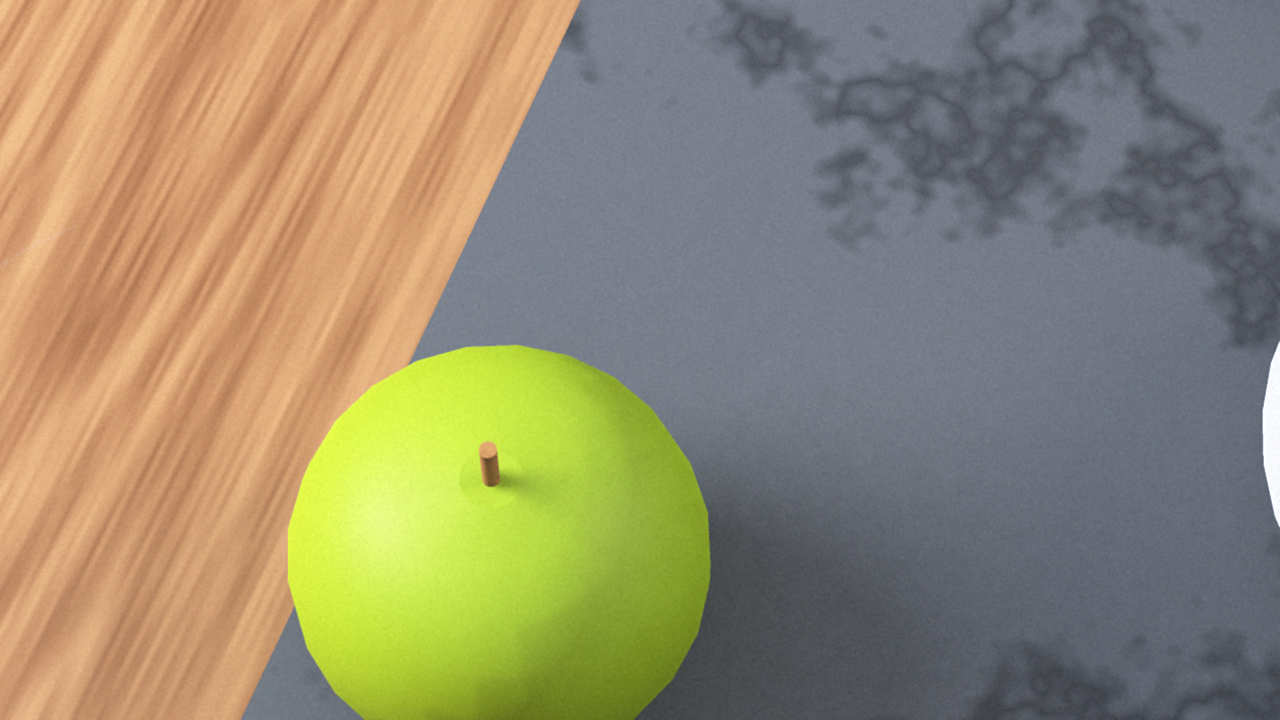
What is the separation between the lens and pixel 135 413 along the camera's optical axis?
0.524 m

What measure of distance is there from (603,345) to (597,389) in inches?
2.26

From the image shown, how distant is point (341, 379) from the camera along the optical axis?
526 millimetres

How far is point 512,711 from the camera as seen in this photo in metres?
0.459

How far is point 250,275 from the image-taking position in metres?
0.534

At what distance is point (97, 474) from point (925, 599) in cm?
13.2

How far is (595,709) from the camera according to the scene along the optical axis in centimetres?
46.4

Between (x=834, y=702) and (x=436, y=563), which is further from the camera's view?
(x=834, y=702)

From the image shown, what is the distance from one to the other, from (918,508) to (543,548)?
3.34 inches

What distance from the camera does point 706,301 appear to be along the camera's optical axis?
1.743 ft

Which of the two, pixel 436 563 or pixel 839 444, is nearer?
pixel 436 563

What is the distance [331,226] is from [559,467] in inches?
3.80

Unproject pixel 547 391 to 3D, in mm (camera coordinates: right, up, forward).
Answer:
(-13, -4, 466)

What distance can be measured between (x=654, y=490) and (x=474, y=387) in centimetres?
2.9

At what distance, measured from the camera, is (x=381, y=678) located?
46.0 cm

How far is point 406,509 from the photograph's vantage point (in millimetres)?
456

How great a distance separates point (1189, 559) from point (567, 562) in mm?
112

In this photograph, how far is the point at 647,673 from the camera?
0.467 meters

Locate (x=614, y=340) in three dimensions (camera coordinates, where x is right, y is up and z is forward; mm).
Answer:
(-4, 3, 528)

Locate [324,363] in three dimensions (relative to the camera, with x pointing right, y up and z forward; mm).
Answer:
(-51, -1, 527)
